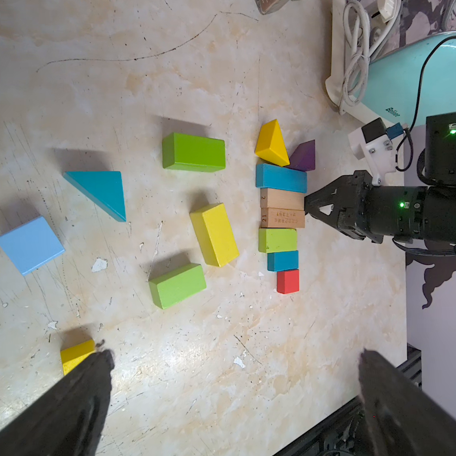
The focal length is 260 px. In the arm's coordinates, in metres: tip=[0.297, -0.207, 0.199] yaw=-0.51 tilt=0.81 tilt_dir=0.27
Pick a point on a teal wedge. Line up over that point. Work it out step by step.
Teal wedge: pixel (102, 192)
Spot straight below the gripper: (109, 289)
Gap right in the image ≈ -0.014 m
Gap up in the image ≈ 0.080 m
Image right, in the arm's axes = (cos(yaw), sin(yaw)) = (cos(-0.51), sin(-0.51)) = (0.873, -0.488)
Image up, in the arm's axes = (-sin(yaw), cos(yaw)) = (0.488, 0.873)
Move = gap right × image right + gap up × image up = -0.014 × (0.873, -0.488) + 0.080 × (0.488, 0.873) = (0.027, 0.077) m
Goal = tip + move = (0.297, -0.207) + (0.027, 0.077) = (0.324, -0.130) m
Distance to move = √(0.027² + 0.077²) = 0.082 m
Lined up to begin with (within 0.02 m)? 0.082 ≥ 0.02, so no
